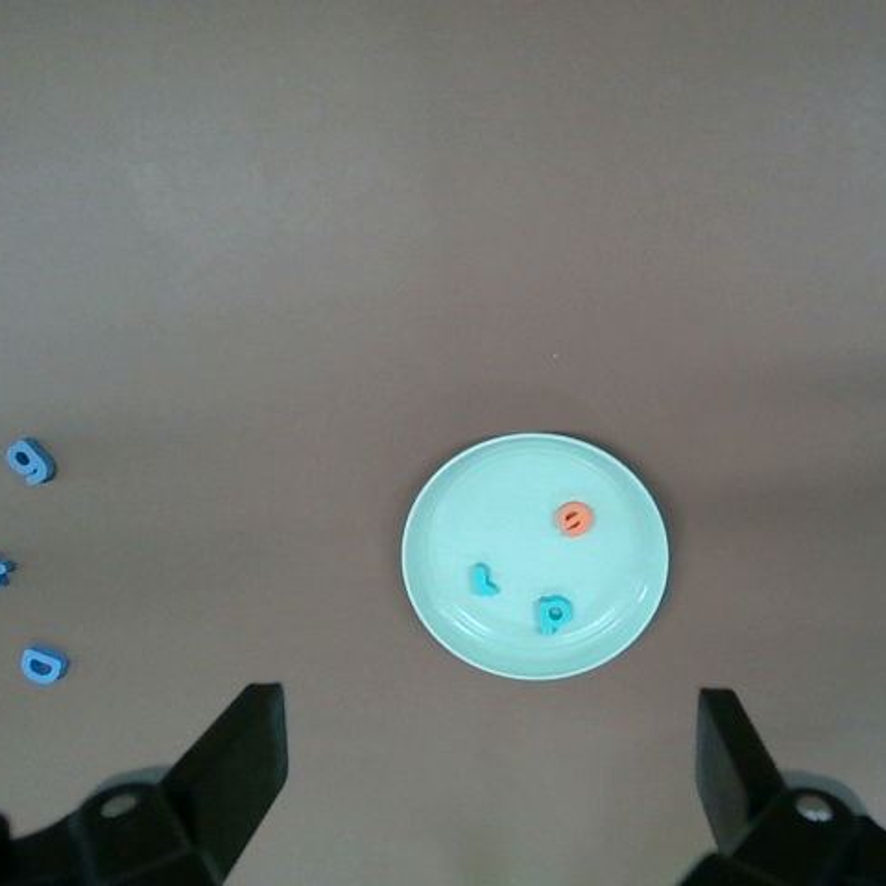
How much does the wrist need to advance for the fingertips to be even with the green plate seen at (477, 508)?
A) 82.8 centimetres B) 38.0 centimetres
B)

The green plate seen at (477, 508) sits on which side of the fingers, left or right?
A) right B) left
B)

